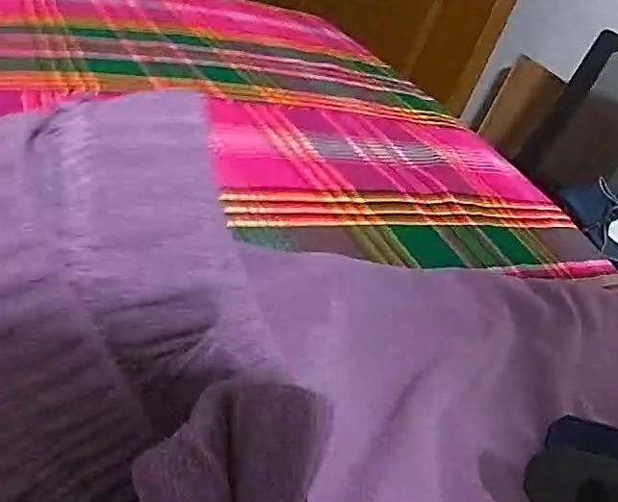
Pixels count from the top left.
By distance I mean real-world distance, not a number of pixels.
What's the straight distance from pixel (22, 293) over to pixel (257, 433)? 68 millimeters
Measure how far pixel (463, 204) and pixel (517, 143) are from each other. 868 millimeters
Compare pixel (257, 433) with pixel (482, 90): which one is closer to the camera? Pixel (257, 433)
Please tell me the depth of pixel (594, 229) as seen from the camera. 760 millimeters
From this vantage point, how far off is pixel (517, 143)? 1156 millimeters
